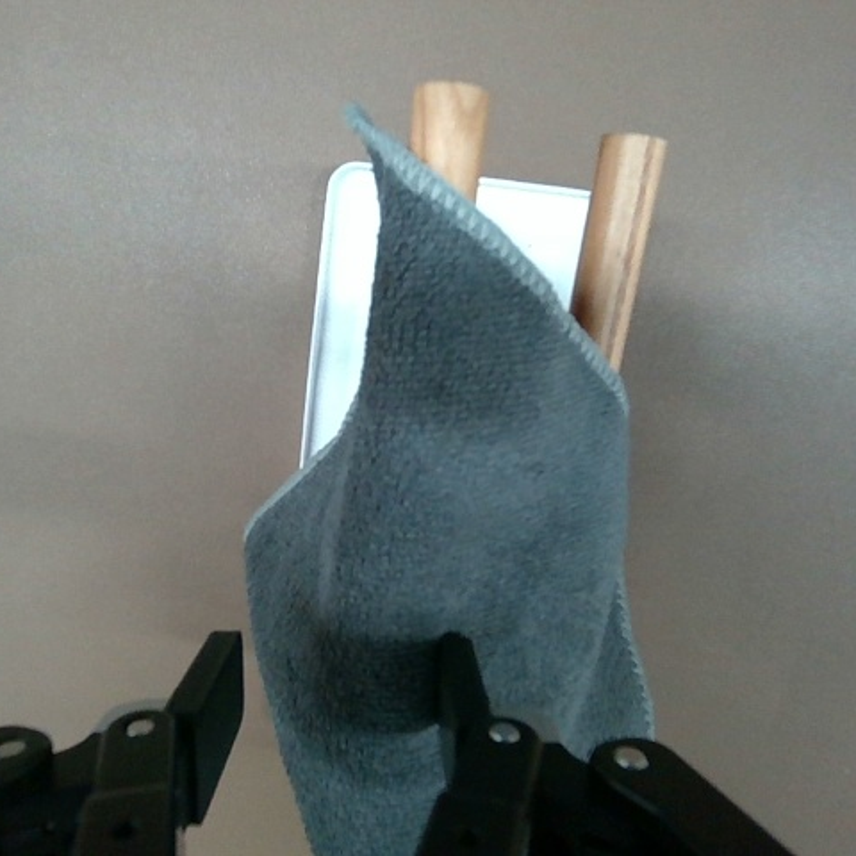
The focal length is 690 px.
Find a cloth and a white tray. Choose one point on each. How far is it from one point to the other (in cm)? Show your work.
Cloth: pixel (464, 507), depth ≈ 14.3 cm
White tray: pixel (539, 214), depth ≈ 25.5 cm
Gap in the image plane ≈ 10.5 cm
Depth gap = 25.5 - 14.3 = 11.2 cm
Straight-line distance = sqrt(gap in the image plane^2 + depth gap^2) = sqrt(10.5^2 + 11.2^2) = 15.4 cm
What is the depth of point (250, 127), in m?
0.252
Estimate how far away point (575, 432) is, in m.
0.146
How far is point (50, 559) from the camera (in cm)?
29.3
